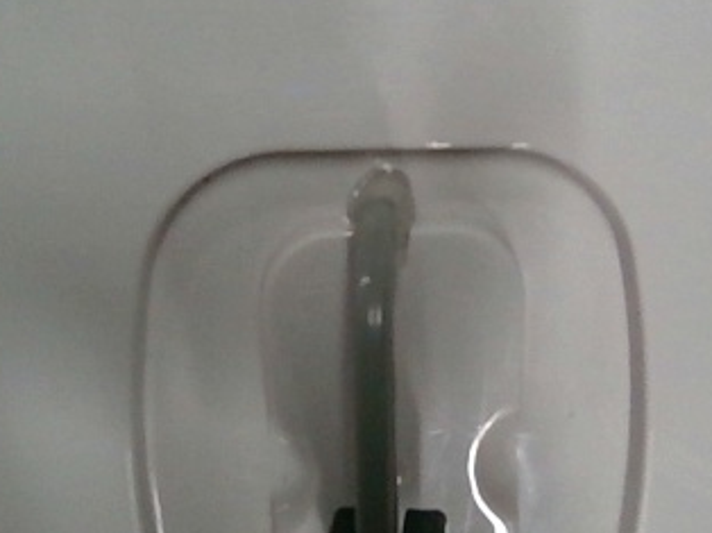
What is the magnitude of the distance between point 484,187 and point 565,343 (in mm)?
41

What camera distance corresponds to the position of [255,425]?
0.659 ft

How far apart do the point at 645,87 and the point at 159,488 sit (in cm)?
14.3

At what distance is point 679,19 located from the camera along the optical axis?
0.183 metres

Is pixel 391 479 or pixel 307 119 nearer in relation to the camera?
pixel 391 479

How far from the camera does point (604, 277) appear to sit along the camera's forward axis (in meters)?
0.196

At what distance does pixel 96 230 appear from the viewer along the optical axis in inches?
7.69

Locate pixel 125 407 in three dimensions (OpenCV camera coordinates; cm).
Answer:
(-5.2, 3.2, 20.6)

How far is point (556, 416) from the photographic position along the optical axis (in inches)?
7.92

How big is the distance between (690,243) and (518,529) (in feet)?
0.255

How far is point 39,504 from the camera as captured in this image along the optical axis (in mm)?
213

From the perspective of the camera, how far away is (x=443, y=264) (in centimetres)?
19.1

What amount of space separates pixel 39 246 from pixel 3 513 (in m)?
0.066

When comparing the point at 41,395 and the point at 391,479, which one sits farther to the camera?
the point at 41,395

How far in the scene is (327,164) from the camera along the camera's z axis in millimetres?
191

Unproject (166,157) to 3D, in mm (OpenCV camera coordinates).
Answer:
(-40, -23, 191)

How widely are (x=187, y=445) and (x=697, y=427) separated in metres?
0.121

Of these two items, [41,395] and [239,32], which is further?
[41,395]

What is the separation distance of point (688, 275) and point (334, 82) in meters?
0.091

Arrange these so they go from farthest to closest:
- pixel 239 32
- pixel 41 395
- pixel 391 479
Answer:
pixel 41 395 > pixel 239 32 > pixel 391 479

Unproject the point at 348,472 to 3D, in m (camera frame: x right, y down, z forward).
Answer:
(-0.001, 0.047, 0.201)

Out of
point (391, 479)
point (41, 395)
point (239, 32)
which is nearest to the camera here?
point (391, 479)

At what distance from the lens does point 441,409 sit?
0.196 meters
